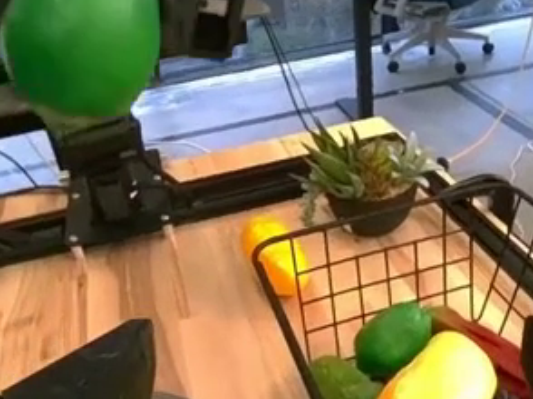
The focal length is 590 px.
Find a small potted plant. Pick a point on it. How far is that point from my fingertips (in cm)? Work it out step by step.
Where the fingertips would meet: at (344, 338), depth ≈ 10.9 cm
Small potted plant: at (367, 175), depth ≈ 59.7 cm
Ahead = object depth − fingertip depth = 59.7 − 10.9 = 48.8 cm
Right of the fingertips ≈ 7.0 cm
Down from the fingertips ≈ -8.3 cm
Total distance = √(ahead² + right² + down²) = √(48.8² + 7.0² + (-8.3)²) = 50.0 cm
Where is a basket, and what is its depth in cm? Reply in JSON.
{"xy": [483, 256], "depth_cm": 59.2}
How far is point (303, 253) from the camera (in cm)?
62.4
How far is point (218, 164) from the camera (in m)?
0.819
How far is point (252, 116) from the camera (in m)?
3.114
